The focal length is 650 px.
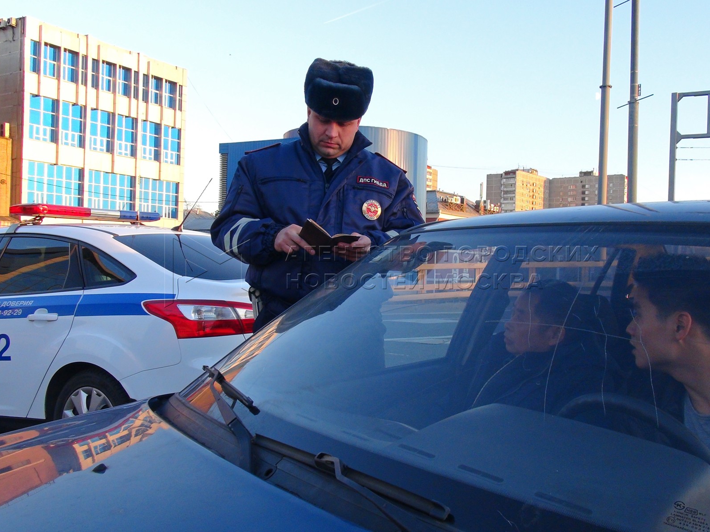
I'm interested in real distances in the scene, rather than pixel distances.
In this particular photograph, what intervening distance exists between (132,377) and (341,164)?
158 centimetres

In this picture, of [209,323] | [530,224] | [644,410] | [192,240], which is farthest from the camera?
[192,240]

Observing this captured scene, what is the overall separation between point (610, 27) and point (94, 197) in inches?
1770

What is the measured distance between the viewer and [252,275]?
2865 mm

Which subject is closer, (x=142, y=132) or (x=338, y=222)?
(x=338, y=222)

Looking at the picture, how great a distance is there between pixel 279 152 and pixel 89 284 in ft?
5.25

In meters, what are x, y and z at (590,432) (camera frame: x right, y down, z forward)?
(0.43, 0.31, 1.18)

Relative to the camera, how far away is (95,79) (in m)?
47.1

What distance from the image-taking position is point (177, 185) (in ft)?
182

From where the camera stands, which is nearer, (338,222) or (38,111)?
(338,222)

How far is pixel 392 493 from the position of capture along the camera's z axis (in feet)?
3.76

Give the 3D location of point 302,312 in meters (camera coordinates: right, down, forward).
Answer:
(-0.16, 0.14, 1.96)

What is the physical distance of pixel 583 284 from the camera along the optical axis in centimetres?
139

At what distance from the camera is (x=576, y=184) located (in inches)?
914

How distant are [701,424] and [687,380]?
0.29 ft

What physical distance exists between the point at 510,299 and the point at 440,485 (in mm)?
568

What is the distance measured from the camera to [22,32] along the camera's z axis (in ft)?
143

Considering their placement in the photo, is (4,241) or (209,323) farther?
(4,241)

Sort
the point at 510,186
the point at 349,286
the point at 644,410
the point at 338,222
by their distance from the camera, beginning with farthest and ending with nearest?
the point at 510,186 > the point at 338,222 > the point at 349,286 > the point at 644,410

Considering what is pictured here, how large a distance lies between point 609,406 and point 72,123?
5088 cm

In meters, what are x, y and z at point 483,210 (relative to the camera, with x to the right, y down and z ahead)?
(6.47, -2.77, 32.29)

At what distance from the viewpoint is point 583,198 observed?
66.9 ft

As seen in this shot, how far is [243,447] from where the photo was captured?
55.3 inches
